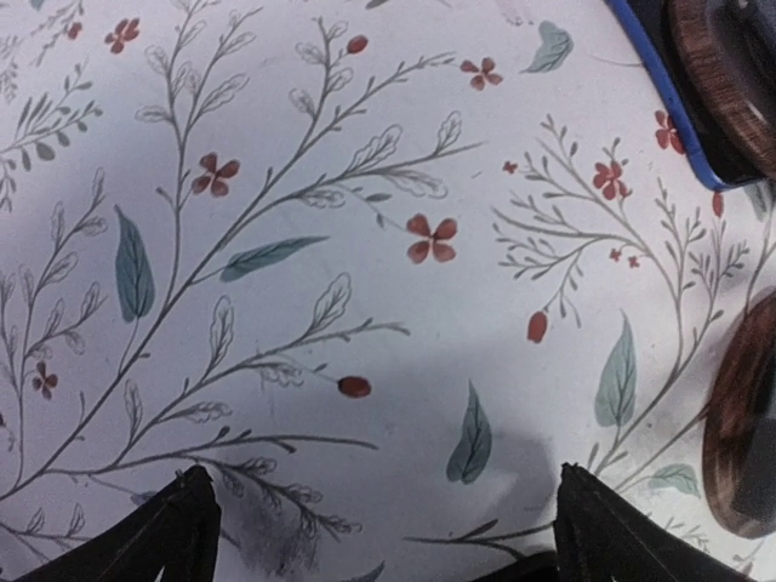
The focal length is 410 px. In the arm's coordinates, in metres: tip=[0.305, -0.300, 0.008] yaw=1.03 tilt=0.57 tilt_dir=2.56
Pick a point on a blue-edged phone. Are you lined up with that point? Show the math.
Blue-edged phone: pixel (720, 166)
Going straight down, the gripper lands at: (385, 488)
Gap right in the image: about 0.111 m
Gap up in the image: about 0.091 m
Image right, in the arm's axes = (cos(yaw), sin(yaw)) = (cos(1.03), sin(1.03)) = (0.515, 0.857)
Image up, in the arm's axes = (-sin(yaw), cos(yaw)) = (-0.857, 0.515)
Move = gap right * image right + gap up * image up = 0.111 * (0.515, 0.857) + 0.091 * (-0.857, 0.515) = (-0.021, 0.142) m
New position = tip + move = (0.305, -0.300) + (-0.021, 0.142) = (0.284, -0.158) m
Length of the move = sqrt((-0.021)^2 + 0.142^2) = 0.144 m
Lined up (within 0.02 m)? 0.144 >= 0.02, so no
